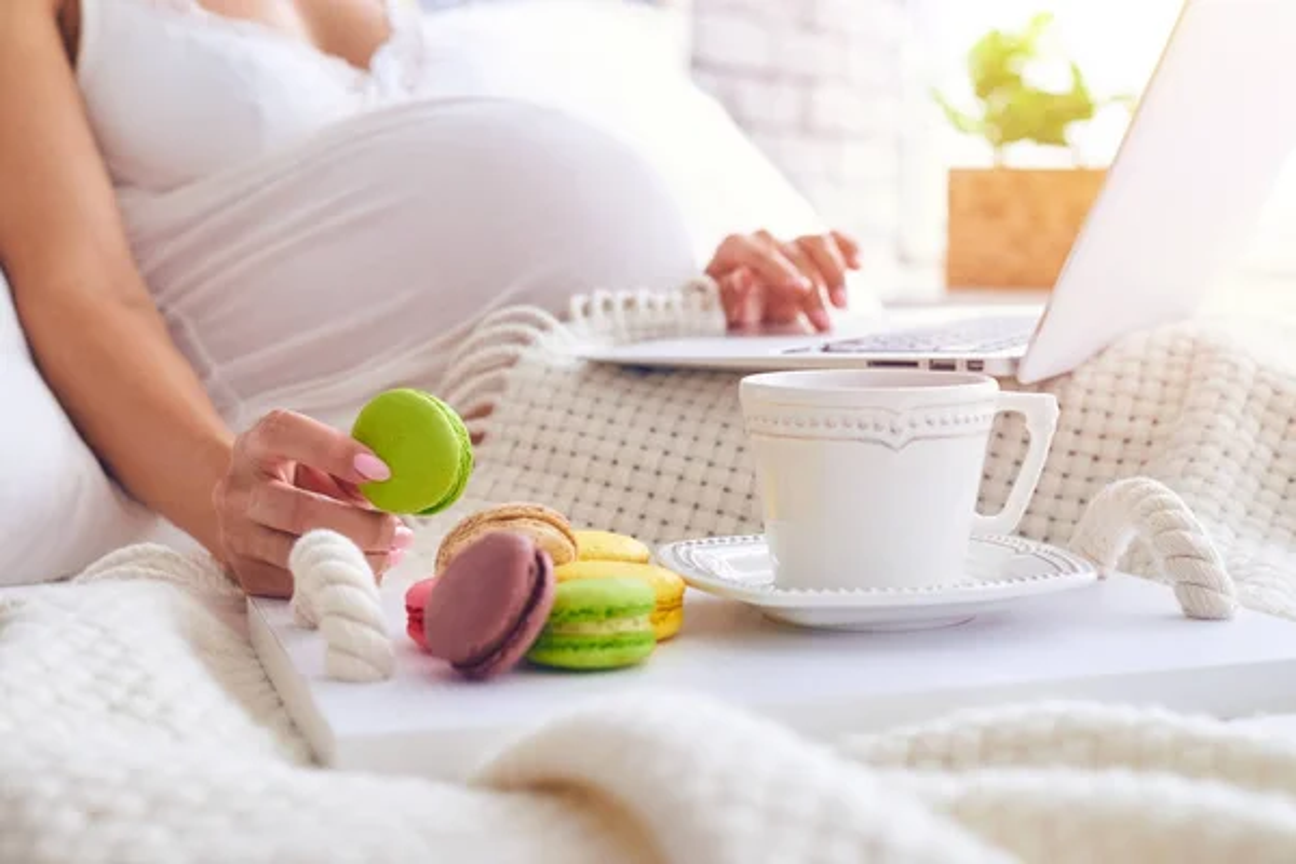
1. Ranking the white ceramic cup and the laptop keyboard by distance from the camera, which comes out farther?
A) the laptop keyboard
B) the white ceramic cup
A
2. Hey, which is nearer the camera, point <35, 279> or the purple macaron at <489, 605>?
A) point <35, 279>
B) the purple macaron at <489, 605>
B
3. Between the laptop keyboard at <942, 338> and the white ceramic cup at <882, 471>, how far is it?
A) 4.6 inches
B) 9.1 inches
C) 35.7 inches
D) 18.0 inches
D
